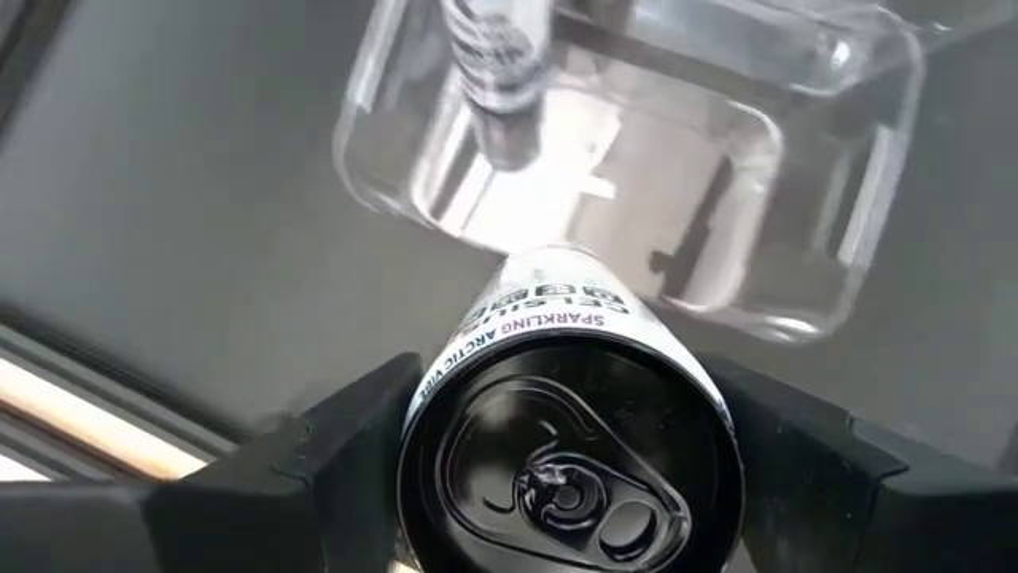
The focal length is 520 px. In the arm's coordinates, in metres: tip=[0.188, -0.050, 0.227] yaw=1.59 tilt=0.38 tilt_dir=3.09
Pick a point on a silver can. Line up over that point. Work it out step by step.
Silver can: pixel (568, 451)
Spot straight below the gripper: (561, 381)
Offset right in the image ~ -0.002 m
Offset up in the image ~ -0.008 m
Image right, in the arm's axes = (cos(yaw), sin(yaw)) = (cos(1.59), sin(1.59)) = (-0.019, 1.000)
Image up, in the arm's axes = (-sin(yaw), cos(yaw)) = (-1.000, -0.019)
Move = offset right * image right + offset up * image up = -0.002 * (-0.019, 1.000) + (-0.008) * (-1.000, -0.019) = (0.008, -0.002) m
Target = tip + move = (0.188, -0.050) + (0.008, -0.002) = (0.196, -0.052) m
Length of the move = sqrt(0.008**2 + (-0.002)**2) = 0.008 m
Lined up already (within 0.02 m)? 0.008 < 0.02, so yes
